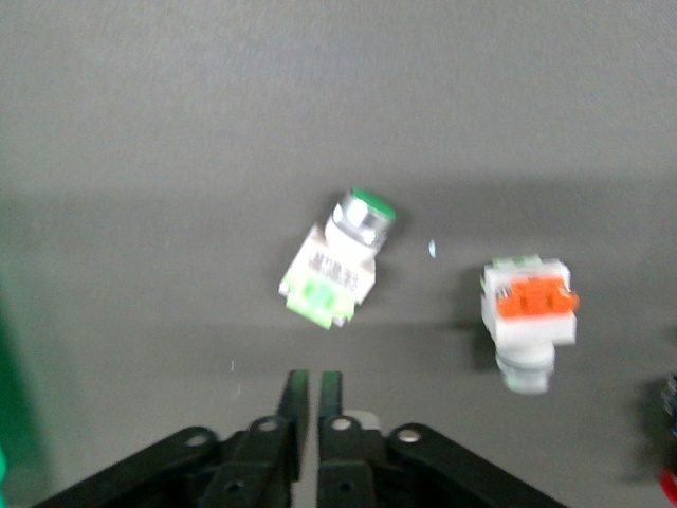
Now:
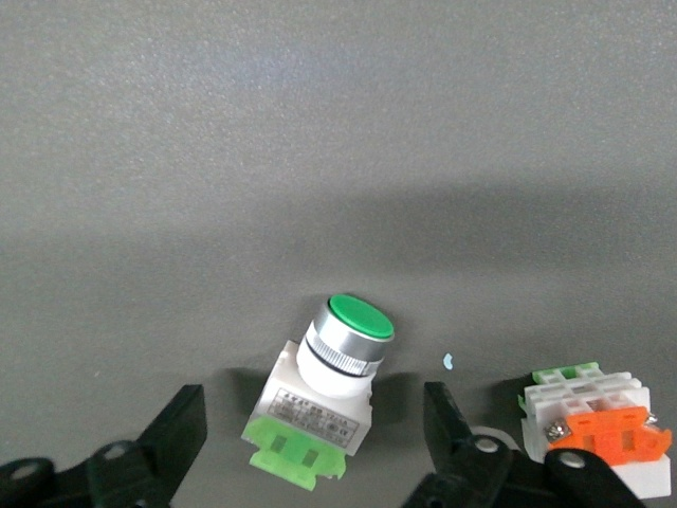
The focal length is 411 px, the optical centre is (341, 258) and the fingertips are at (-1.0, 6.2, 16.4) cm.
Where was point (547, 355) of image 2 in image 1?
[504, 248]
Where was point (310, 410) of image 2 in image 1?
[333, 267]
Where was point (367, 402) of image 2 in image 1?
[373, 267]
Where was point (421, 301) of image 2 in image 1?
[417, 201]
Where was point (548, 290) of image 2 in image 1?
[512, 202]
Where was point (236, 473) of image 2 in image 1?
[271, 321]
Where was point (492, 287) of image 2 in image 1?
[470, 195]
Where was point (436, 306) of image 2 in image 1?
[428, 206]
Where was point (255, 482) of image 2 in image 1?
[285, 328]
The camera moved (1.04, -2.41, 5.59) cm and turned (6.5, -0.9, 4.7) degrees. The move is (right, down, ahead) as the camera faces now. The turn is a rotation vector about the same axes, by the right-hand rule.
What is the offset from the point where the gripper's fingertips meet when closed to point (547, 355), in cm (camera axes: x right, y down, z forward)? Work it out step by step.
Same point in image 1: (504, 248)
Lens distortion: small
With the camera's turn undone = (504, 248) rotated by (-6.5, 0.9, -4.7) degrees = (512, 281)
Parallax in y = 281 - 355 = -74 px
Pixels from centre = 281 - 258 = 23 px
Depth = (focal length * move down - pixels from centre * move ahead) / parallax = (411 * (-2.41) - 23 * 5.59) / (-74) = (-990.51 - 128.57) / (-74) = -1119.08 / (-74) = 15.1 cm
Right of the camera = (x - centre x) * depth / focal length = (547 - 341) * 15.1 / 411 = 7.6 cm
Down from the camera = (y - centre y) * depth / focal length = (355 - 258) * 15.1 / 411 = 3.6 cm
From the fingertips = (right, down, depth) - fingertips = (7.6, 3.6, 15.1) - (-1.0, 6.2, 16.4) = (8.6, -2.6, -1.3) cm
Is that point where the fingertips would close? no
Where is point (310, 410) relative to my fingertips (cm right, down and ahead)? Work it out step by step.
Same point in image 1: (333, 267)
Lens distortion: small
With the camera's turn undone = (333, 267) rotated by (-6.5, 0.9, -4.7) degrees = (342, 314)
Parallax in y = 314 - 410 = -96 px
Pixels from centre = 314 - 258 = 56 px
Depth = (focal length * move down - pixels from centre * move ahead) / parallax = (411 * (-2.41) - 56 * 5.59) / (-96) = (-990.51 - 313.04) / (-96) = -1303.55 / (-96) = 13.6 cm
Right of the camera = (x - centre x) * depth / focal length = (310 - 341) * 13.6 / 411 = -1.0 cm
Down from the camera = (y - centre y) * depth / focal length = (410 - 258) * 13.6 / 411 = 5.0 cm
From the fingertips = (right, down, depth) - fingertips = (-1.0, 5.0, 13.6) - (-1.0, 6.2, 16.4) = (0.0, -1.2, -2.8) cm
Is that point where the fingertips would close? maybe
